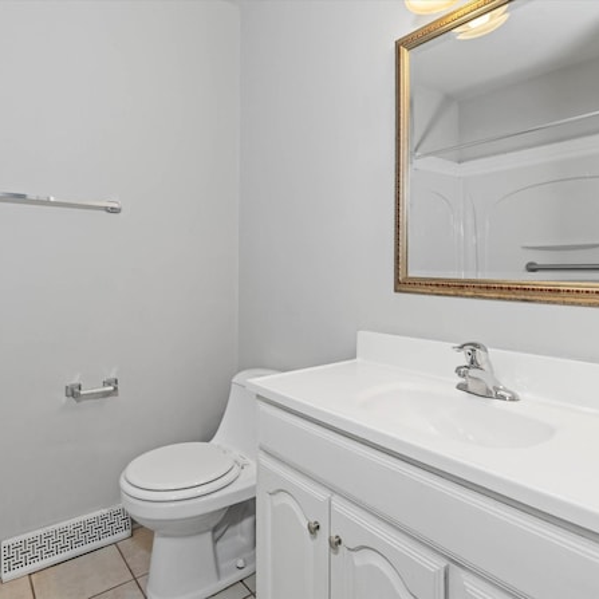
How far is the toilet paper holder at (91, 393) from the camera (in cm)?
179.1
